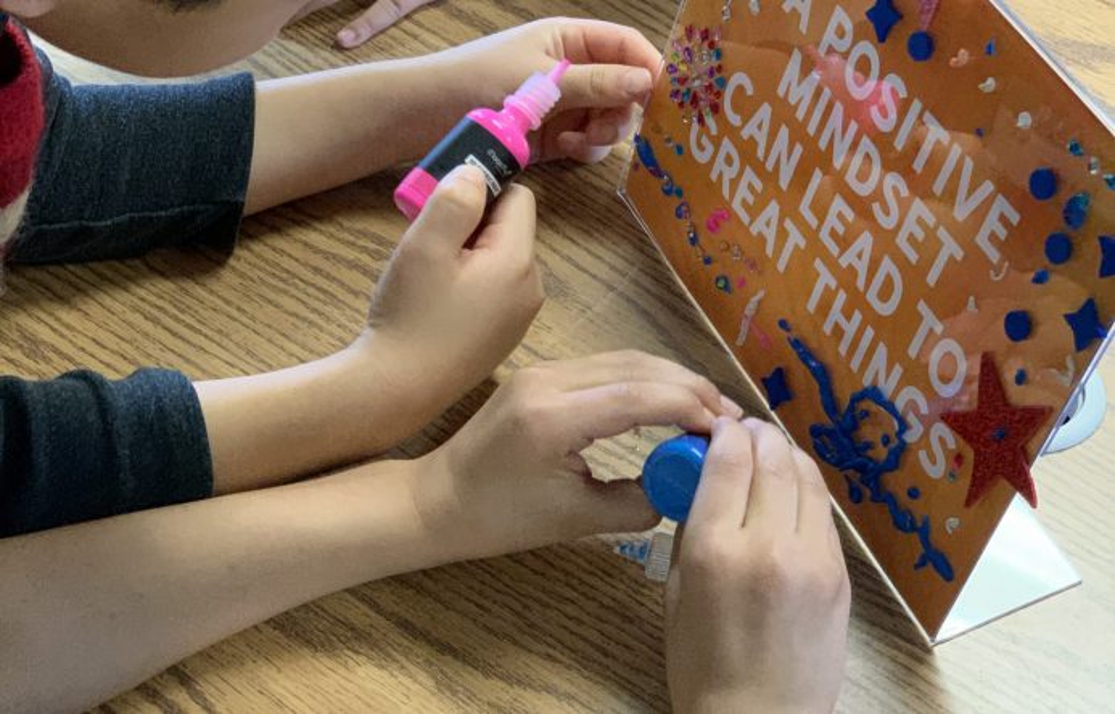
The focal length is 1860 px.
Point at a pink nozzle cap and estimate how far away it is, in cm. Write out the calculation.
Location: (538, 95)
Edges: (520, 119), (567, 60)
Size in pixels = √((567 - 520)² + (119 - 60)²) = 75 px
True size ≈ 3.6 cm
Distance from the camera = focal length · true size / size in pixels = 1860 · 3.6 / 75 = 89.3 cm
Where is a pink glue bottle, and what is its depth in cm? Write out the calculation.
Location: (486, 143)
Edges: (399, 209), (568, 66)
Size in pixels = √((568 - 399)² + (209 - 66)²) = 221 px
True size ≈ 10.3 cm
Distance from the camera = focal length · true size / size in pixels = 1860 · 10.3 / 221 = 86.7 cm
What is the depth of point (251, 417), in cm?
82.3
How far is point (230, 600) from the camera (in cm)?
78.2
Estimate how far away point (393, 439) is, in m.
0.847
